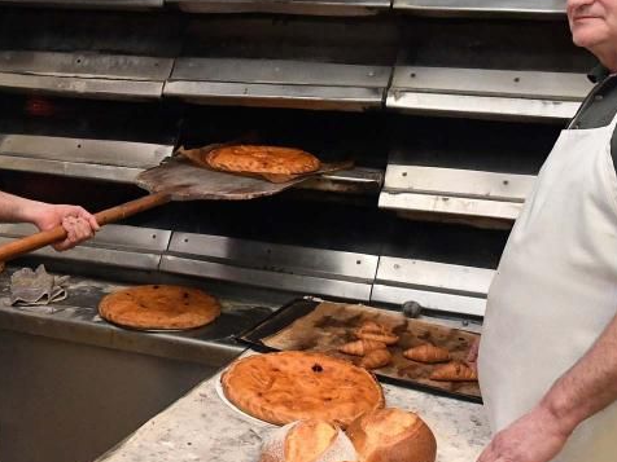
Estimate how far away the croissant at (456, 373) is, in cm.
203.5
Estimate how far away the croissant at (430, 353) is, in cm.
213.9
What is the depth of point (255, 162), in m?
2.500
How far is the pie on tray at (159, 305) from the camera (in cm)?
257.8
